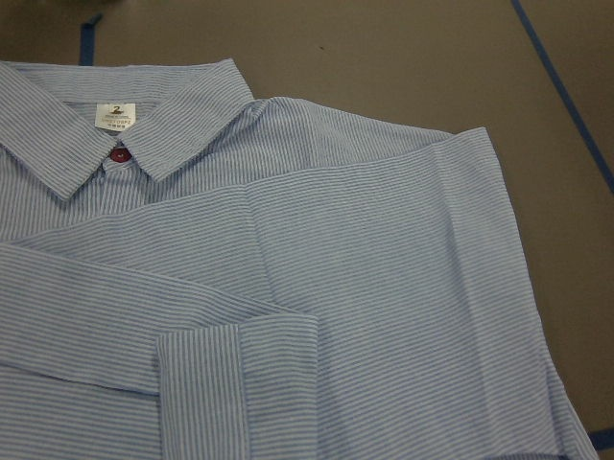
Query: For this image, determine the depth of the spot at pixel x=135, y=182. Use inches. No need to be exact.
Result: Looking through the camera, the spot at pixel x=135, y=182 is about 11 in away.
Query: For this image, determine the depth of the spot at pixel x=197, y=117. Use inches. No need to be exact.
Result: Looking through the camera, the spot at pixel x=197, y=117 is about 12 in away.
Query: For this image, determine the depth of the spot at pixel x=161, y=152. Use inches. No need to be exact.
Result: Looking through the camera, the spot at pixel x=161, y=152 is about 12 in away.
Query: For this image, determine the depth of the spot at pixel x=41, y=93. Use inches. No need to be exact.
Result: Looking through the camera, the spot at pixel x=41, y=93 is about 12 in away.
Query: For this image, determine the depth of the spot at pixel x=380, y=116. Use inches. No need to be exact.
Result: Looking through the camera, the spot at pixel x=380, y=116 is about 14 in away.
Query: For this image, determine the depth of the spot at pixel x=18, y=38. Use inches. No need to be exact.
Result: Looking through the camera, the spot at pixel x=18, y=38 is about 13 in away.
Query: How much distance lies between the spot at pixel x=135, y=182 and the spot at pixel x=161, y=152, point to point in inches? No need to be exact.
Result: From the spot at pixel x=135, y=182 to the spot at pixel x=161, y=152 it is 1 in.
